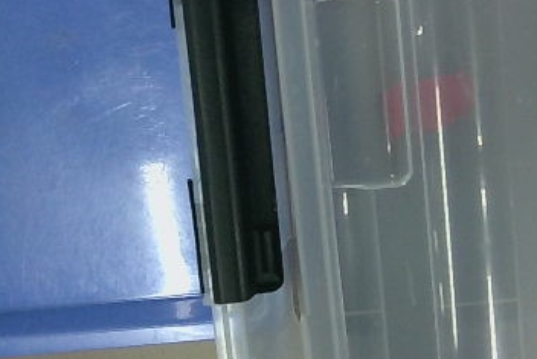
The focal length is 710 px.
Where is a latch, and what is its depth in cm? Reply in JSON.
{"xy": [228, 97], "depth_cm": 30.6}
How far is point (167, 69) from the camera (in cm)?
47.6
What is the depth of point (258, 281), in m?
0.32
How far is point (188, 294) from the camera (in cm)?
49.6
